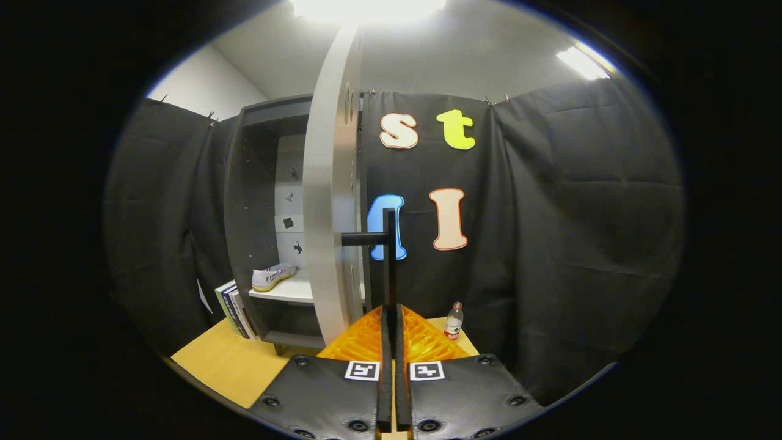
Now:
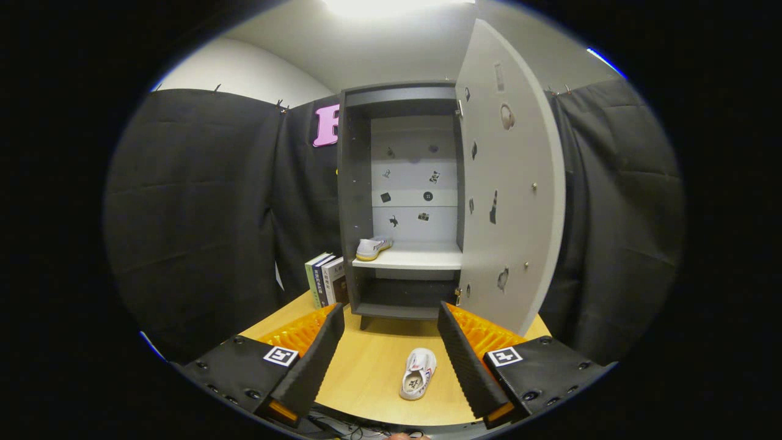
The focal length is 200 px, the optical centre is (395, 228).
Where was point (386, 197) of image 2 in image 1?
[289, 222]
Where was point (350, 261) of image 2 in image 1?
[246, 292]
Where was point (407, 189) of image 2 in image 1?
hidden
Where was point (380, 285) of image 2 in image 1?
[291, 312]
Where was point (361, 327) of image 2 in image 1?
[278, 353]
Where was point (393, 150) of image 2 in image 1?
[297, 171]
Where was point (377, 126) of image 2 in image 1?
[284, 145]
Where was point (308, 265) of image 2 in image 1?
[217, 291]
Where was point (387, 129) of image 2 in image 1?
[292, 147]
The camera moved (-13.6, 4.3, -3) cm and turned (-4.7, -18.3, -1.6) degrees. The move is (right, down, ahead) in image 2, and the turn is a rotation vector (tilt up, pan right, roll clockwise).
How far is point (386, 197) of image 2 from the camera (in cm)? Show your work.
Same point in image 1: (289, 222)
Lens distortion: too large to triangulate
Depth by eye: about 79.6 cm
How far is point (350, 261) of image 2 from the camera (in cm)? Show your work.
Same point in image 1: (246, 292)
Lens distortion: too large to triangulate
Depth by eye: about 57.8 cm
